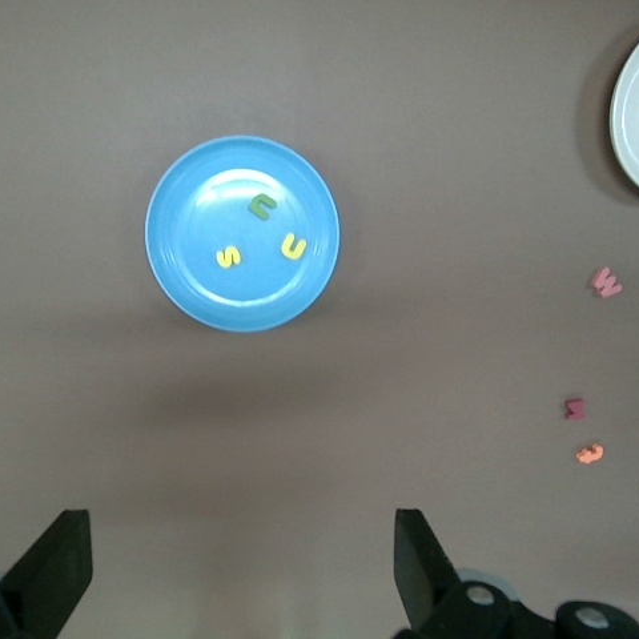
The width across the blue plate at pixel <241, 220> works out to 19.7 centimetres.
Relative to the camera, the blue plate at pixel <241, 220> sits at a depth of 54.0 centimetres.
